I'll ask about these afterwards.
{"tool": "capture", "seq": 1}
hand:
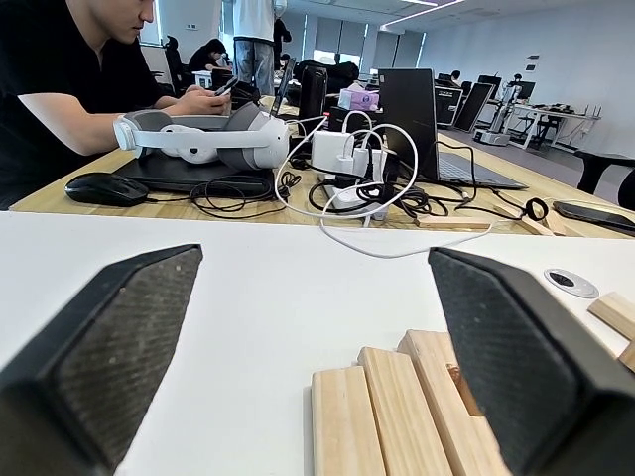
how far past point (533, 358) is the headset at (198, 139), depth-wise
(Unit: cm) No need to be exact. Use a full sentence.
The headset at (198, 139) is more remote from the camera than point (533, 358) by 43 cm.

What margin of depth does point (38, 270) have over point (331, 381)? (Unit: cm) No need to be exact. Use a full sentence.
Measured from the camera, point (38, 270) sits behind point (331, 381) by 8 cm.

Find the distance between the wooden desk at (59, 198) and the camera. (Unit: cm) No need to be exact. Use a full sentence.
By my estimate, the wooden desk at (59, 198) is 41 cm from the camera.

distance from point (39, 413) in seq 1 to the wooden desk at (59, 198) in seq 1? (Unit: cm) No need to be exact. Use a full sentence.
Going straight from point (39, 413) in seq 1 to the wooden desk at (59, 198) in seq 1 covers 49 cm.

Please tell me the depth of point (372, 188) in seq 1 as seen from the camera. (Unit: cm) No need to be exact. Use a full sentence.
The picture puts point (372, 188) in seq 1 at a depth of 48 cm.

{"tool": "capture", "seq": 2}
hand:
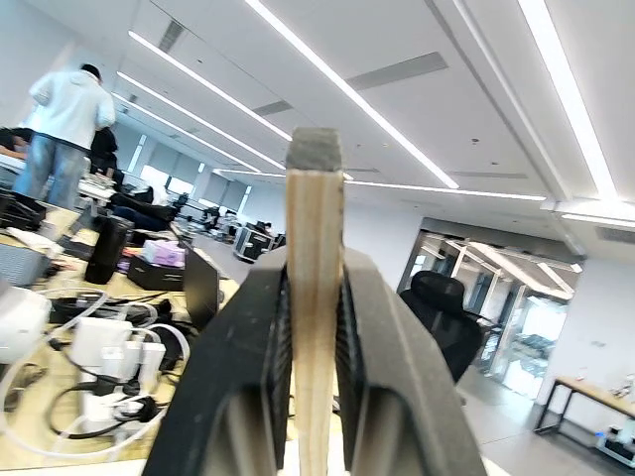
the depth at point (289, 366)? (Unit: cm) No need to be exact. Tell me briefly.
The picture puts point (289, 366) at a depth of 8 cm.

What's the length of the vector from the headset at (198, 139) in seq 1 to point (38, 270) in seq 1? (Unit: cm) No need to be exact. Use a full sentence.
The segment joining the headset at (198, 139) in seq 1 and point (38, 270) in seq 1 has a length of 29 cm.

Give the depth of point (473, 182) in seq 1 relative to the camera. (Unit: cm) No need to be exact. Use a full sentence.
Relative to the camera, point (473, 182) in seq 1 sits at a depth of 71 cm.

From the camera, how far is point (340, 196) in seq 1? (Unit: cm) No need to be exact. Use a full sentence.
Along the camera's viewing axis, point (340, 196) in seq 1 is 49 cm out.

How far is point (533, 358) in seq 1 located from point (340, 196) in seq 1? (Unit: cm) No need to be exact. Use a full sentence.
Point (533, 358) in seq 1 and point (340, 196) in seq 1 are 45 cm apart.

